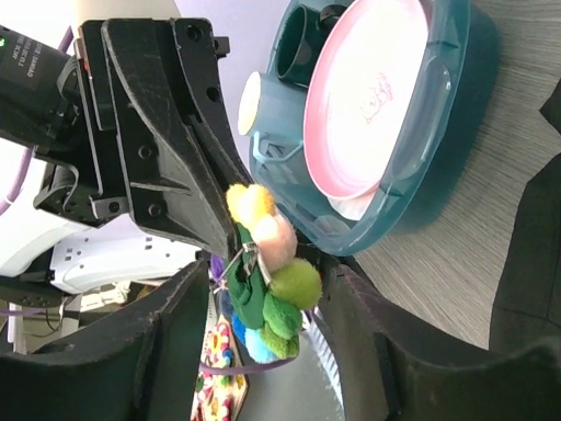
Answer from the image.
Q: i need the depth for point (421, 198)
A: Maybe 39.1 centimetres.
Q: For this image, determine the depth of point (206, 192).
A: Around 17.7 centimetres.
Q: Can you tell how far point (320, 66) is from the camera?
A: Depth: 48.3 centimetres.
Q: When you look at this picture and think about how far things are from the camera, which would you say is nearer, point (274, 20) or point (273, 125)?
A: I'd say point (273, 125).
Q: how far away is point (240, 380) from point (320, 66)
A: The distance is about 49.9 centimetres.
